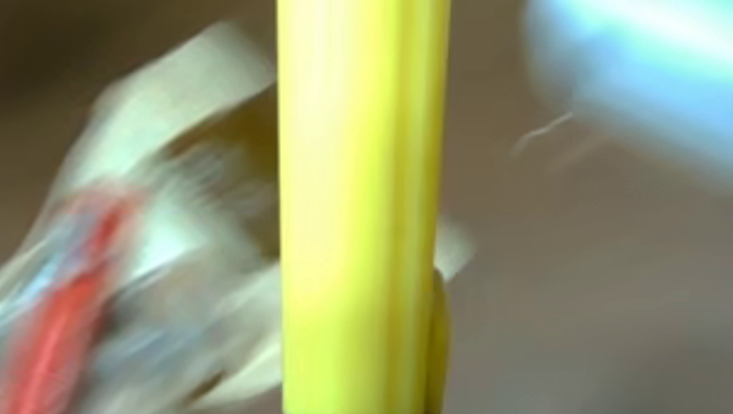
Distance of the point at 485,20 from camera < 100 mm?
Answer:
no
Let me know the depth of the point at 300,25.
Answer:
That's 68 mm.
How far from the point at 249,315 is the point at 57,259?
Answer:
Close to 94 mm.
